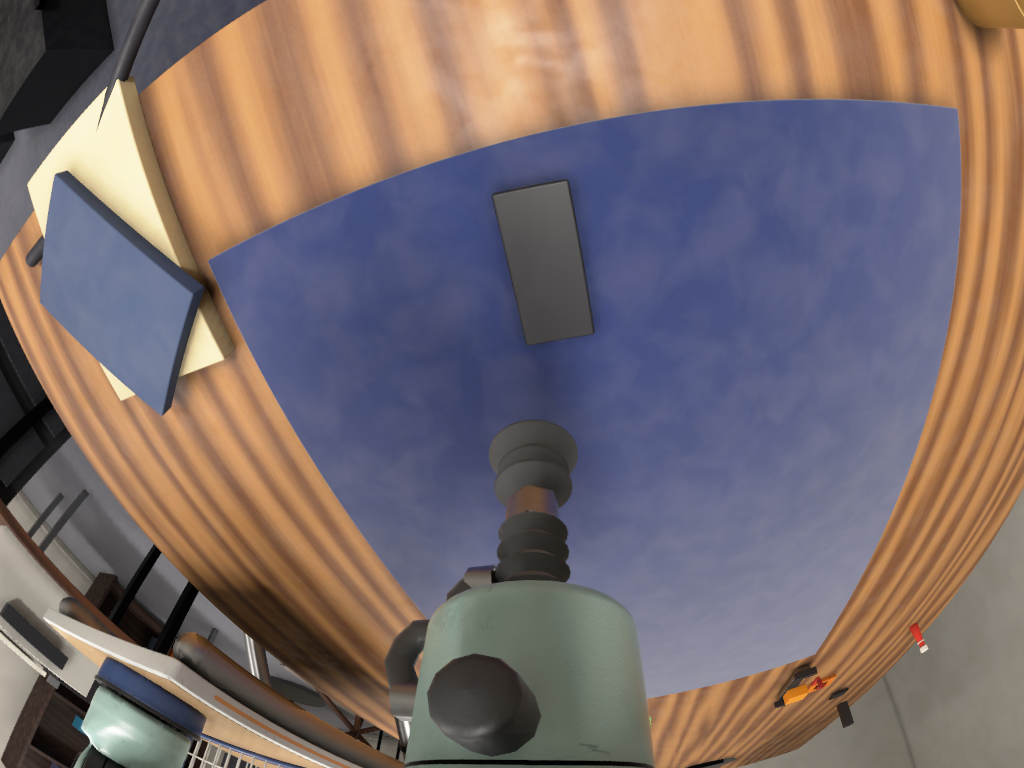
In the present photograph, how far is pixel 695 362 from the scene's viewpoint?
0.325 m

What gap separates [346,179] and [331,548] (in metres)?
0.422

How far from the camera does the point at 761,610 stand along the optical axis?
525 mm

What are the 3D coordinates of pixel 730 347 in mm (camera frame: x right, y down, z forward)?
(170, -28, 317)

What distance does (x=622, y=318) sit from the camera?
1.017 ft

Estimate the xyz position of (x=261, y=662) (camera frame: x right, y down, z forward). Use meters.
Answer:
(-0.620, 0.690, 0.828)

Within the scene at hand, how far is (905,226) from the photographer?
248 mm

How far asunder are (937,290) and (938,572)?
2.364ft

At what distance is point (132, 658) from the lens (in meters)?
0.312

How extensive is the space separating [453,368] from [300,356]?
13.0cm

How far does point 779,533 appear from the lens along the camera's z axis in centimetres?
43.1

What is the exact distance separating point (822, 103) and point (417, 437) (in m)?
0.416

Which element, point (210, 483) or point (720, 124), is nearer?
point (720, 124)

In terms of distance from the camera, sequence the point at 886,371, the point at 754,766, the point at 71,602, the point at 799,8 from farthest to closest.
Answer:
the point at 754,766 → the point at 71,602 → the point at 886,371 → the point at 799,8

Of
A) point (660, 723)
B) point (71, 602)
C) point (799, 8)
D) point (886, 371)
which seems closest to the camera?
point (799, 8)

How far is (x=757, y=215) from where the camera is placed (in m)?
0.263

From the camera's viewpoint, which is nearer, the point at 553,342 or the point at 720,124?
the point at 720,124

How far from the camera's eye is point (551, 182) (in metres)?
0.257

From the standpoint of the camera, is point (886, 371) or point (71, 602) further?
point (71, 602)

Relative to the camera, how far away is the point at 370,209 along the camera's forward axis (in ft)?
0.905

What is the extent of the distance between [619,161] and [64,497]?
141.21 inches

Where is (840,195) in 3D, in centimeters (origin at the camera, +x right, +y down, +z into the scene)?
(24.3, -14.0, 24.6)

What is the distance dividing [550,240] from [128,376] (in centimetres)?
41.8
